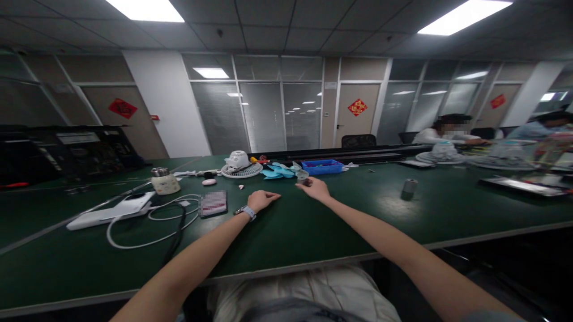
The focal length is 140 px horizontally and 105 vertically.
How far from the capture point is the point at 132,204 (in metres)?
0.422

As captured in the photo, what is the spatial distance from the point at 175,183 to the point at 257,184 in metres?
0.326

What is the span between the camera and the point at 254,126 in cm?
337.2

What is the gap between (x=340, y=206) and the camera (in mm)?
361

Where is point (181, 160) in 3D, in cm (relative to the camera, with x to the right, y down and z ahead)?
(-88.1, -3.2, 116.8)

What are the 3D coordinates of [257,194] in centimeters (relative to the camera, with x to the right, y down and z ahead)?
(-9.4, 13.0, 43.7)

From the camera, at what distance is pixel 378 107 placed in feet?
10.591

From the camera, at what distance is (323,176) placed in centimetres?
73.7

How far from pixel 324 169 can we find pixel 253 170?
1.207 feet

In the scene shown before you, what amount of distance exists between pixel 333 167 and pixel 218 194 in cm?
55.8

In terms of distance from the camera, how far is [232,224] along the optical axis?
304 mm

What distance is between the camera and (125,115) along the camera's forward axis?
2.419 meters

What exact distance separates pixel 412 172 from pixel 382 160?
181mm

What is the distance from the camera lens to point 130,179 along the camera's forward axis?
76.2cm

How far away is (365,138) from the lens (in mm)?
1676

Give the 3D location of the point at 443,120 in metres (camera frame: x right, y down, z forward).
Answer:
(1.783, -0.656, 1.613)

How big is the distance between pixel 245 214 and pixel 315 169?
46.2cm
